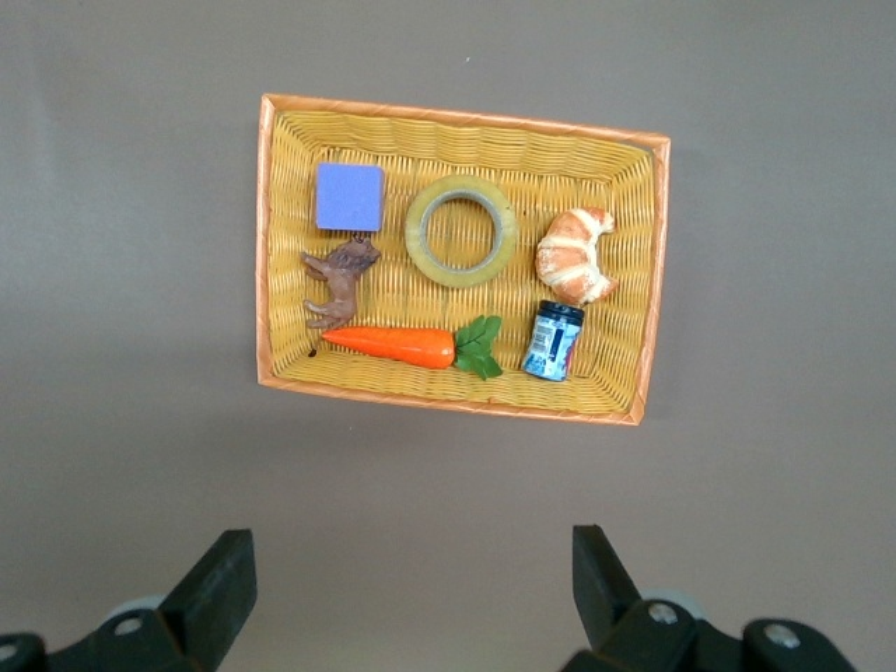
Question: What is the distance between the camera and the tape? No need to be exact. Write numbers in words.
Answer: fifty-four centimetres

